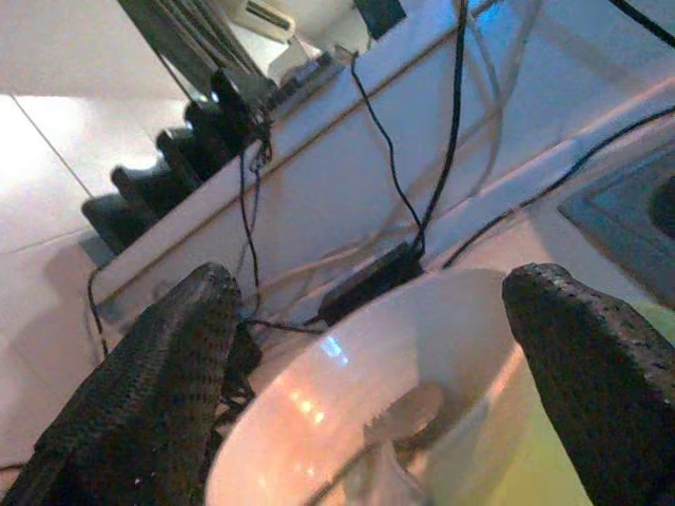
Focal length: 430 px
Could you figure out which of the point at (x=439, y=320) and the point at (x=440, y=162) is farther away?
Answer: point at (x=440, y=162)
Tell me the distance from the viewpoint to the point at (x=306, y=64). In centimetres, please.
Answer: 43.2
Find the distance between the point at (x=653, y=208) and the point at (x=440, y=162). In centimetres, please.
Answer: 20.9
